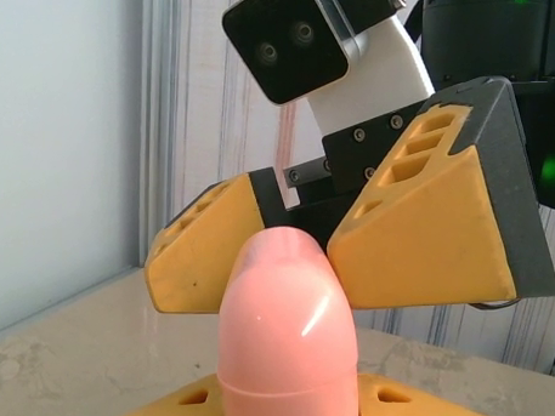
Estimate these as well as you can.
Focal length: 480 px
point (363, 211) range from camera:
10.4 centimetres
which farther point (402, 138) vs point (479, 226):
point (402, 138)
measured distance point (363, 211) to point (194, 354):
56.7 centimetres
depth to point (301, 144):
79.2 centimetres
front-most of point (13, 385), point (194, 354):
point (13, 385)
